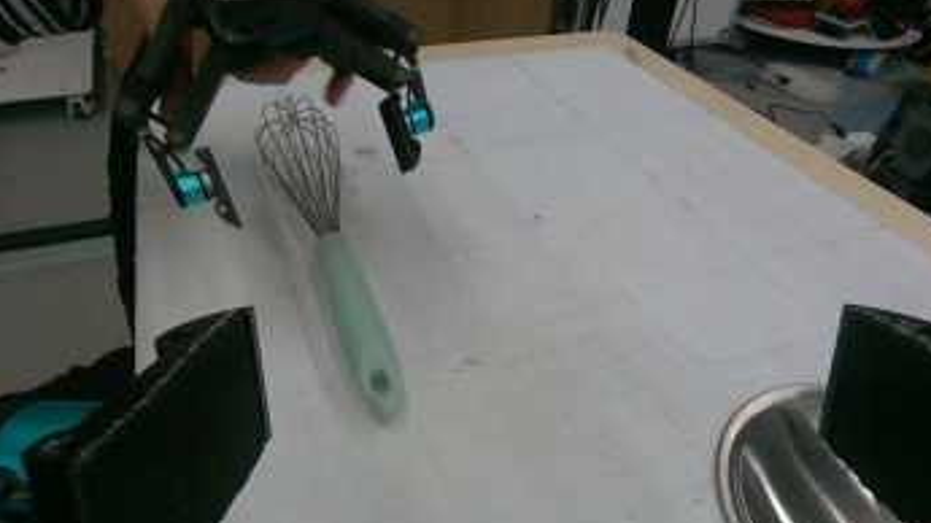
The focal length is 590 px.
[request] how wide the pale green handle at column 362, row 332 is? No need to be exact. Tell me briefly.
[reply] I'd put it at 24 mm.
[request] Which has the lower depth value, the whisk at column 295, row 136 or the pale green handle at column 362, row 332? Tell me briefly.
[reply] the pale green handle
